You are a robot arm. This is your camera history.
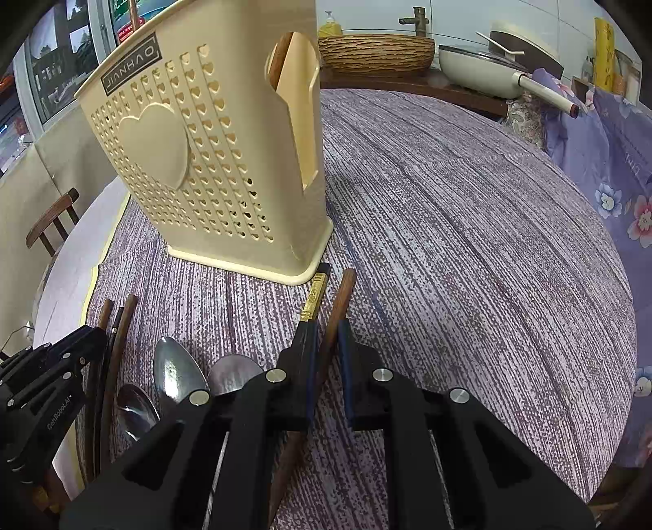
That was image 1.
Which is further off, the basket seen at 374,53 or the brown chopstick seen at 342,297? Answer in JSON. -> {"estimate": "basket"}
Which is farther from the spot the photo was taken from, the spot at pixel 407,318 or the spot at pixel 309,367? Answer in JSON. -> {"estimate": "spot at pixel 407,318"}
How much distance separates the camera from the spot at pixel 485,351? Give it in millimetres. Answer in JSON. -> {"estimate_mm": 110}
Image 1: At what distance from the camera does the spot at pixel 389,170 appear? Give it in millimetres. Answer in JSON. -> {"estimate_mm": 222}
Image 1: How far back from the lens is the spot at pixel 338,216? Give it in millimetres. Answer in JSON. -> {"estimate_mm": 187}
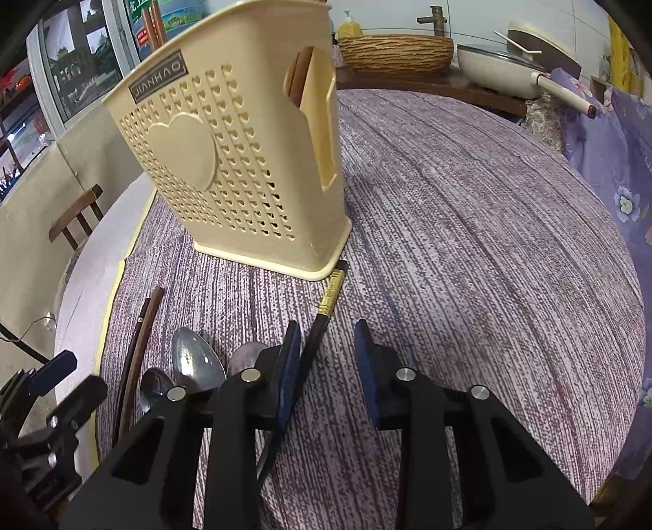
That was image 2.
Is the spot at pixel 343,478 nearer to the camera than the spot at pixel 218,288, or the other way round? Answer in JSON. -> {"estimate": "spot at pixel 343,478"}
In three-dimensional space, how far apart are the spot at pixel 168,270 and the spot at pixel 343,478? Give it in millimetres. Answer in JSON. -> {"estimate_mm": 209}
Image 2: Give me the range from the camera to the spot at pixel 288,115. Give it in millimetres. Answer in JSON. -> {"estimate_mm": 83}
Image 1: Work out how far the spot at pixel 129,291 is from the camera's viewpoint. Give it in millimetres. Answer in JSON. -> {"estimate_mm": 161}
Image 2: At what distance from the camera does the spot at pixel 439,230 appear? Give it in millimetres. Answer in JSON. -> {"estimate_mm": 174}
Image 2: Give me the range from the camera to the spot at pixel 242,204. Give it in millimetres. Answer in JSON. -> {"estimate_mm": 132}
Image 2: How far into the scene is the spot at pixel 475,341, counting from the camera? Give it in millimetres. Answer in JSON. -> {"estimate_mm": 119}
